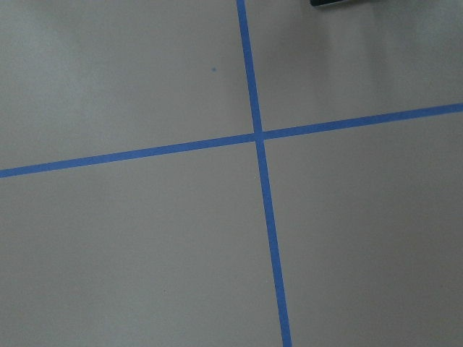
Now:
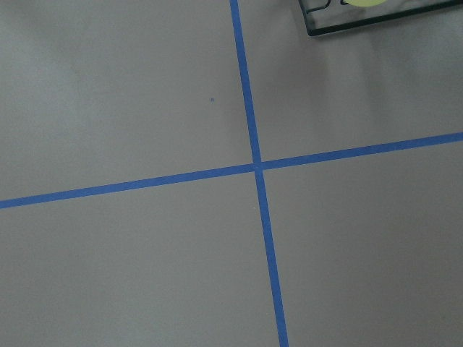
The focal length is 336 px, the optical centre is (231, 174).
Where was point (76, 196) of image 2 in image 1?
[77, 165]
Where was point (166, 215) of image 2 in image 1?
[167, 184]
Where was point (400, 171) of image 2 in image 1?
[401, 141]
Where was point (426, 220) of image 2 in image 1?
[426, 190]
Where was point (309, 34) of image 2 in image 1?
[312, 4]
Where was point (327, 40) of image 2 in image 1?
[329, 11]
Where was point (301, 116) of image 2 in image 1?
[302, 86]
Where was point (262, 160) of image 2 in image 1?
[264, 129]
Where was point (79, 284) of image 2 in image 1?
[80, 252]
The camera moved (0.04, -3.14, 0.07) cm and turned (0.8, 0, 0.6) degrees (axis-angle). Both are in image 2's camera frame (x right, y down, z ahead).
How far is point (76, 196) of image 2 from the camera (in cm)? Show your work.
Match in image 1: (77, 165)
Lens distortion: small
With the camera's turn undone = (77, 165) rotated by (-0.8, 0, -0.6) degrees = (77, 171)
Shift in y = 171 - 196 = -25 px
Pixels from centre = 171 - 174 = -3 px
Depth = (focal length * move down - pixels from centre * move ahead) / shift = (336 * (-3.14) - (-3) * 0.07) / (-25) = (-1055.04 - (-0.21)) / (-25) = -1054.83 / (-25) = 42.2 cm
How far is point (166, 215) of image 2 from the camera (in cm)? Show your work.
Match in image 1: (167, 184)
Lens distortion: small
With the camera's turn undone = (167, 184) rotated by (-0.8, 0, -0.6) degrees = (167, 189)
Shift in y = 189 - 215 = -26 px
Pixels from centre = 189 - 174 = 15 px
Depth = (focal length * move down - pixels from centre * move ahead) / shift = (336 * (-3.14) - 15 * 0.07) / (-26) = (-1055.04 - 1.05) / (-26) = -1056.09 / (-26) = 40.6 cm
